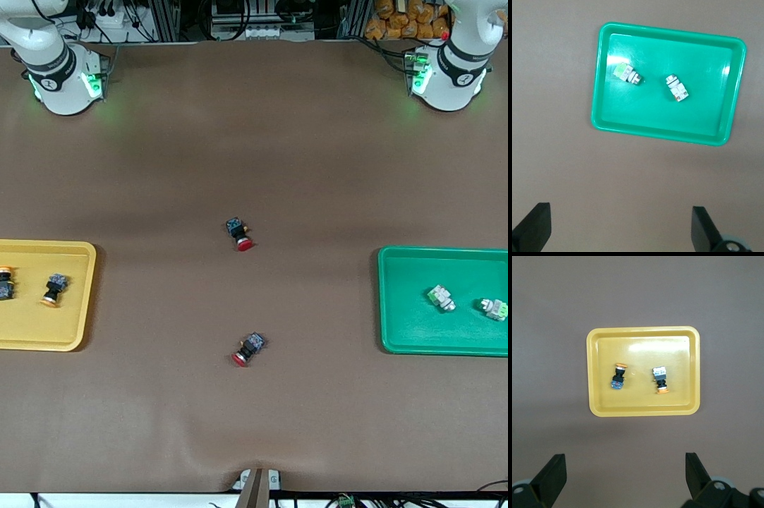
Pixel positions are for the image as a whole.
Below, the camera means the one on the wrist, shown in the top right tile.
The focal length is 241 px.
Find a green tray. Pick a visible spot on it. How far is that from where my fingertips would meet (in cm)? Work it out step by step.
Where the fingertips would meet: at (621, 219), depth ≈ 16.4 cm
Green tray: at (665, 137), depth ≈ 58.6 cm
Ahead = object depth - fingertip depth = 58.6 - 16.4 = 42.2 cm
Right of the fingertips ≈ 8.2 cm
Down from the fingertips ≈ -4.1 cm
Distance = √(ahead² + right² + down²) = √(42.2² + 8.2² + (-4.1)²) = 43.2 cm
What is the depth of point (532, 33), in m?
0.574
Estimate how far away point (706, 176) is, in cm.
62.3
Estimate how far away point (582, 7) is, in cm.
55.8
